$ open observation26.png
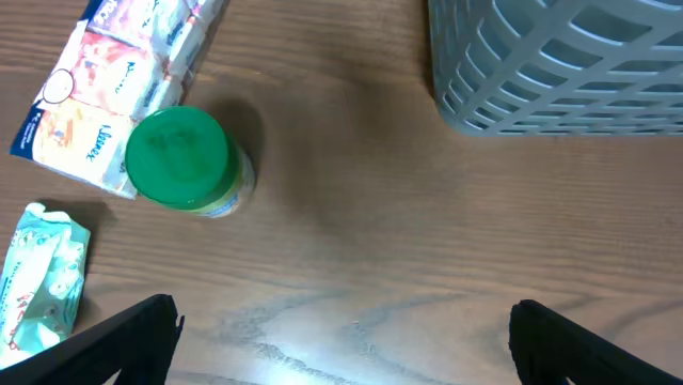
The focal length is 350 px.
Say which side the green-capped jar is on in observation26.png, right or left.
left

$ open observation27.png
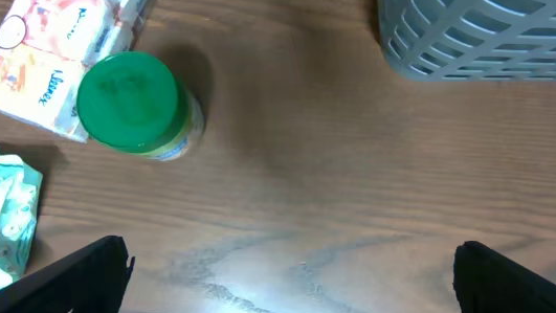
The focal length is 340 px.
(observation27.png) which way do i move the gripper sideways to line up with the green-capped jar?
left

